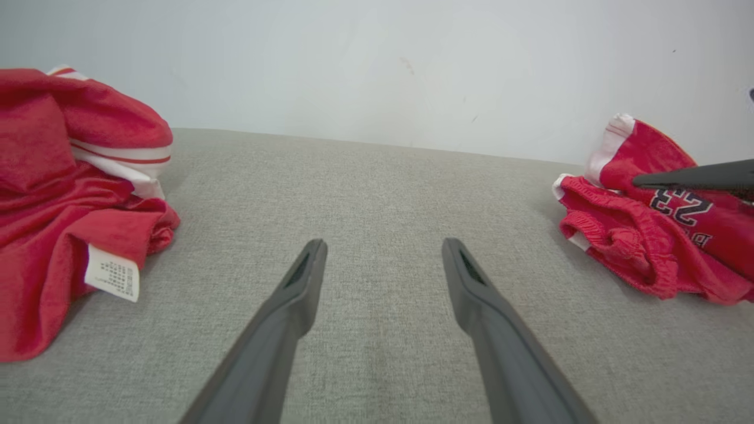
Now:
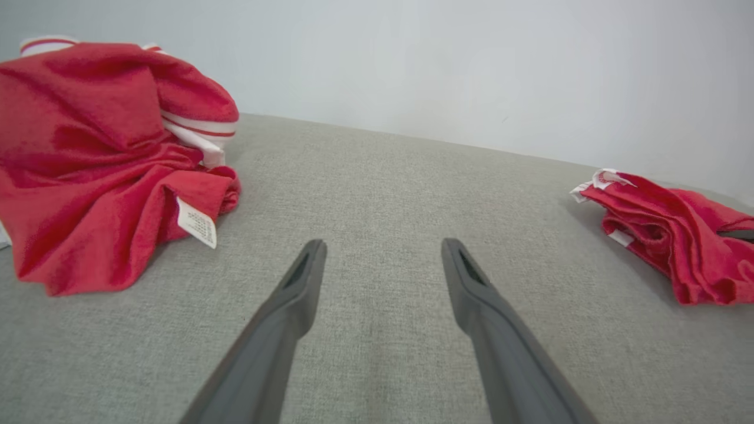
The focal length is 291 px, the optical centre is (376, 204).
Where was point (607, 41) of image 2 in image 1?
[569, 36]
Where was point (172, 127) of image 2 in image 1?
[91, 158]
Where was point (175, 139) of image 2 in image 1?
[95, 172]
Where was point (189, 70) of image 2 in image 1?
[104, 94]
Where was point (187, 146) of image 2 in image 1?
[112, 178]
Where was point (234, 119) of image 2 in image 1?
[167, 143]
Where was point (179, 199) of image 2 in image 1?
[91, 247]
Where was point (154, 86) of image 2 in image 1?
[59, 115]
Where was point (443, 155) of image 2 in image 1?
[409, 164]
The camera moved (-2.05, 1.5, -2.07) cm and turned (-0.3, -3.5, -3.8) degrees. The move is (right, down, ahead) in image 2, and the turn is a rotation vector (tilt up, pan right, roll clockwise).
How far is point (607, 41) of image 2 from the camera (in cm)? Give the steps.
Same point in image 1: (569, 36)
Lens distortion: too large to triangulate
Estimated depth ≈ 52.0 cm
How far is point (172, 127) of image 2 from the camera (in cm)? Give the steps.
Same point in image 1: (91, 158)
Lens distortion: too large to triangulate
Estimated depth ≈ 21.6 cm
